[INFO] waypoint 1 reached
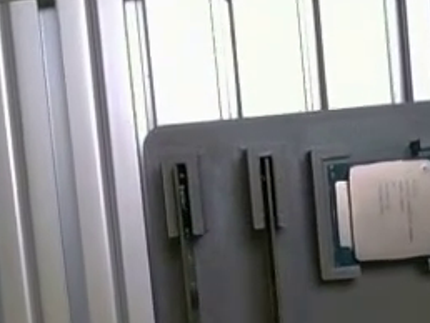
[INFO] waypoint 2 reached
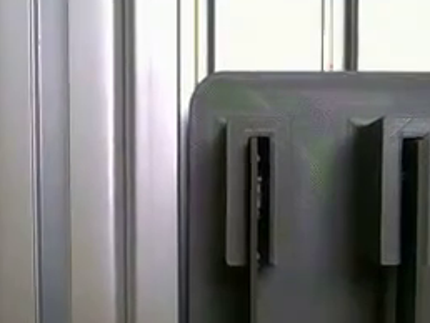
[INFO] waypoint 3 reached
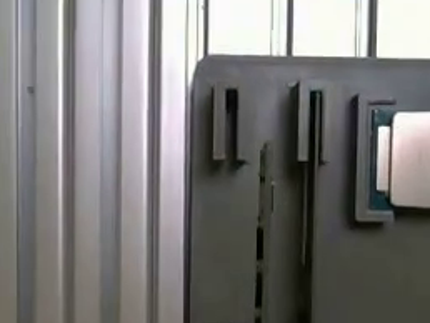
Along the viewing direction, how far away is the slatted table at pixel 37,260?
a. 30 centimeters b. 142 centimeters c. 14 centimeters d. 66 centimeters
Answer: a
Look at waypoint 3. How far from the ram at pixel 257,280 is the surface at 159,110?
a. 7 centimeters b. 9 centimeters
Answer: b
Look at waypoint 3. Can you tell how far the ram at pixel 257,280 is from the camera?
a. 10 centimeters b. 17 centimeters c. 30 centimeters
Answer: c
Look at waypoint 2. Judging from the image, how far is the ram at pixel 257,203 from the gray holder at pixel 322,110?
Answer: 4 centimeters
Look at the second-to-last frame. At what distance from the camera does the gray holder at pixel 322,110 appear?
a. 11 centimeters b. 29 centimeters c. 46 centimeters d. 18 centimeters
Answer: d
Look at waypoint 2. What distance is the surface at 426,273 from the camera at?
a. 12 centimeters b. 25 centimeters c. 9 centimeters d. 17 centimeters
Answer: d
